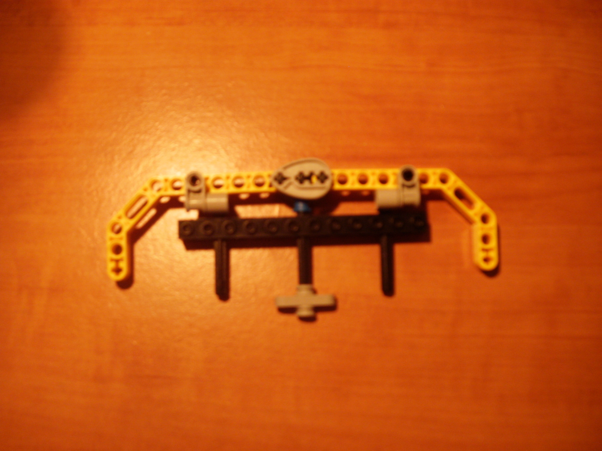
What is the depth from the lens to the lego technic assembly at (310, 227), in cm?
23.4
